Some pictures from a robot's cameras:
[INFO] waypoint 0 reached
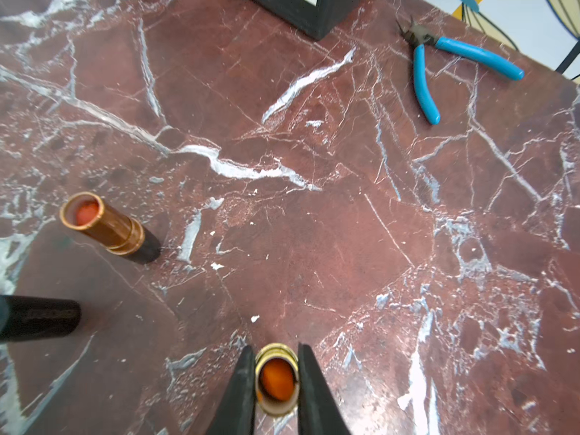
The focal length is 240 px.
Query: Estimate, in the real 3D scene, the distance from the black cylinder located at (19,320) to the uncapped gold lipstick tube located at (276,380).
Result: ~120 mm
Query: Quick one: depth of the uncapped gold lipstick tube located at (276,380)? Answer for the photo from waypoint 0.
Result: ~82 mm
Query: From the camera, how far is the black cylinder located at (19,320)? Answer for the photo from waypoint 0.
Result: ~103 mm
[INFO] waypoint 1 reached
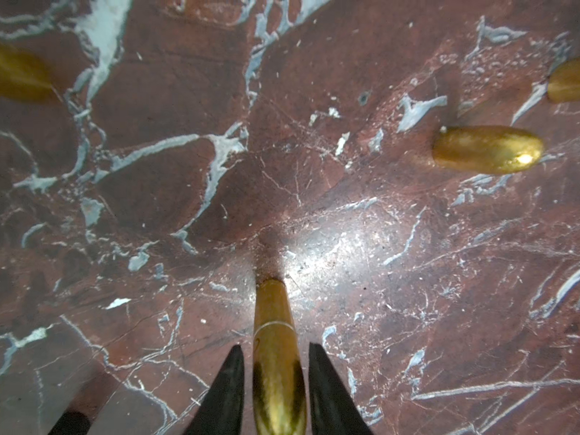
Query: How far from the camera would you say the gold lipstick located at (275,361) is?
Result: ~86 mm
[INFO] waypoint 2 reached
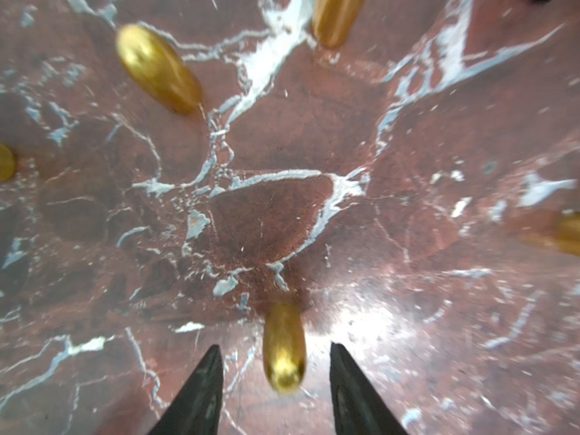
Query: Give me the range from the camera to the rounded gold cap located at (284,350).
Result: ~92 mm
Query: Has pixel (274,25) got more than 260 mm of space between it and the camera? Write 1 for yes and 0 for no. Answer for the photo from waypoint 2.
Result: 0
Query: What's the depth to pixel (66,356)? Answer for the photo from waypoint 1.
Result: ~135 mm
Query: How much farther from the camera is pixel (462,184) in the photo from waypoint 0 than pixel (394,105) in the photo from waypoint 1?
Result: 93 mm
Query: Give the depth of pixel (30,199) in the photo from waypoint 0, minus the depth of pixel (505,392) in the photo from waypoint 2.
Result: 25 mm
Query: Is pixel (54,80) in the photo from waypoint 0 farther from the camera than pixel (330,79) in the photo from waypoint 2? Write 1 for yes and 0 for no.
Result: 1
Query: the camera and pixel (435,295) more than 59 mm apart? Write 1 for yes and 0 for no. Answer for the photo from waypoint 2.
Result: 1
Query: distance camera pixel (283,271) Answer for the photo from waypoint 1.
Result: ~136 mm
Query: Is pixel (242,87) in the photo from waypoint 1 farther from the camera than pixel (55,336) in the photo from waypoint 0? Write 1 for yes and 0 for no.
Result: 0
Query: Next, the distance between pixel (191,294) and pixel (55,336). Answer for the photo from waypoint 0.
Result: ~74 mm
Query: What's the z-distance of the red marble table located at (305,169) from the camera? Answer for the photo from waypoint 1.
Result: ~122 mm
